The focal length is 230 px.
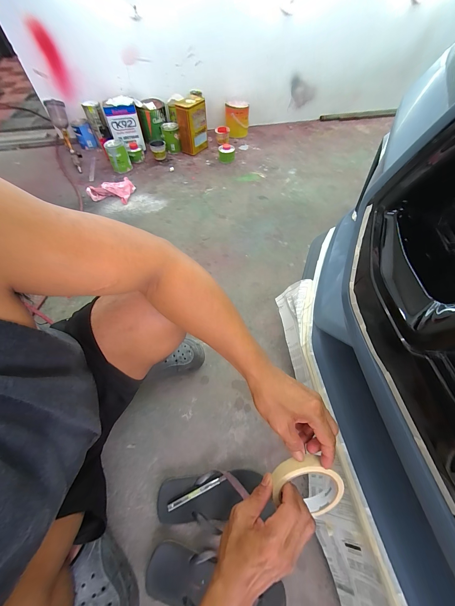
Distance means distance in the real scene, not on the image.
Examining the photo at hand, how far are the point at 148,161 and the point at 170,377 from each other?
1.310 meters

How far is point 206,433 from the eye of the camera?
0.611m

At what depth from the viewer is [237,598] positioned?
10.23 inches

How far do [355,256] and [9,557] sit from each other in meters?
0.512

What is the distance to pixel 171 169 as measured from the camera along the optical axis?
1.310 meters

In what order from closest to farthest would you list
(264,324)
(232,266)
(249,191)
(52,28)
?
(264,324) < (232,266) < (249,191) < (52,28)

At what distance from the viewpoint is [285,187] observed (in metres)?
1.216

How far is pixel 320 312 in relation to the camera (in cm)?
53.6

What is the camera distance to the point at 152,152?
1368mm

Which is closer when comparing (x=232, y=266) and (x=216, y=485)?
(x=216, y=485)

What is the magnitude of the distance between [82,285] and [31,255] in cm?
4.9

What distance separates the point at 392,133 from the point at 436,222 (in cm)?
36.4

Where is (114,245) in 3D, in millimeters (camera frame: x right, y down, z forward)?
(-122, -62, 247)

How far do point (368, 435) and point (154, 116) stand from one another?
1.755 m

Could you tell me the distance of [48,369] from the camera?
248 mm

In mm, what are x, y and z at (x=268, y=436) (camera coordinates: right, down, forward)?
(108, 352, 607)

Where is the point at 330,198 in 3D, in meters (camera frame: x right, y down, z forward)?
(0.513, -0.521, 1.149)

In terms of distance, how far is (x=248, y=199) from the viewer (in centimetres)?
114.9

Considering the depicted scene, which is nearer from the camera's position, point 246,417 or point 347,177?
point 246,417

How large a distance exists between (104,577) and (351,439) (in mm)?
531

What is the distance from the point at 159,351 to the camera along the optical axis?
1.299 ft

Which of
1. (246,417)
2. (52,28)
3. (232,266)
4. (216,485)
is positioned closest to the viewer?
(216,485)

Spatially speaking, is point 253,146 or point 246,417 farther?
point 253,146
